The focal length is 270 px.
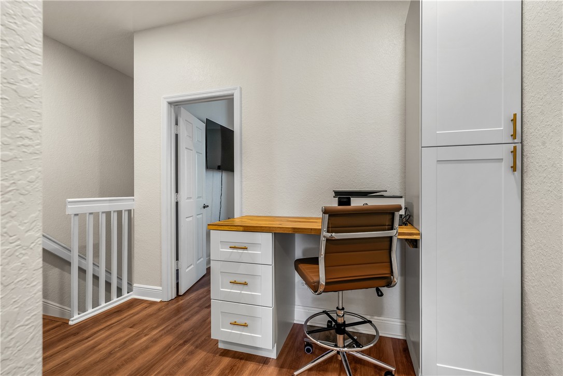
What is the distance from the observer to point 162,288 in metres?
2.76

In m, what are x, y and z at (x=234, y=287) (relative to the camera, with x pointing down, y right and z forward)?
(0.66, -0.31, 1.83)

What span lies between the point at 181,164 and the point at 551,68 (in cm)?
289

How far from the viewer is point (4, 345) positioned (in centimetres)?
33

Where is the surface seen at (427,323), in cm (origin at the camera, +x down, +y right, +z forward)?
(77, 83, 155)

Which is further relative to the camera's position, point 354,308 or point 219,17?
point 219,17

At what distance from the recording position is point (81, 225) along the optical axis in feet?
11.0

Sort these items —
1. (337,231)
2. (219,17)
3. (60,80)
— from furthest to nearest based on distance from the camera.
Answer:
1. (60,80)
2. (219,17)
3. (337,231)

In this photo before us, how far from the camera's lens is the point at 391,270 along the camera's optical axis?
1.56 metres

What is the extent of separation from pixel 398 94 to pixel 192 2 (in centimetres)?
197

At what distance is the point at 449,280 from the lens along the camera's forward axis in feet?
4.99

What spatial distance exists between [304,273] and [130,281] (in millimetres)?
3300

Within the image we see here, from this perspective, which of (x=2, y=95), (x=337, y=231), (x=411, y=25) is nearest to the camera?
(x=2, y=95)

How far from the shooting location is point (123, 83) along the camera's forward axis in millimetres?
3965

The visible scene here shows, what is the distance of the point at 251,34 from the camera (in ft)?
8.16

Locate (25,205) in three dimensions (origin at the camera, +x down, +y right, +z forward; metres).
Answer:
(0.02, -0.34, 0.37)

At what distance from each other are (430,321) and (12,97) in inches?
74.5

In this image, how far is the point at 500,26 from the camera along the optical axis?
146 cm

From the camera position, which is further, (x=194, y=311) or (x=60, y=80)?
(x=60, y=80)

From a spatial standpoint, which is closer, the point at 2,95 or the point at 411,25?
the point at 2,95

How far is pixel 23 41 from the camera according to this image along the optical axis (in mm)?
367

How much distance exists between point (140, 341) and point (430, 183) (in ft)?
7.45

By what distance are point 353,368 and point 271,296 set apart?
2.21 feet
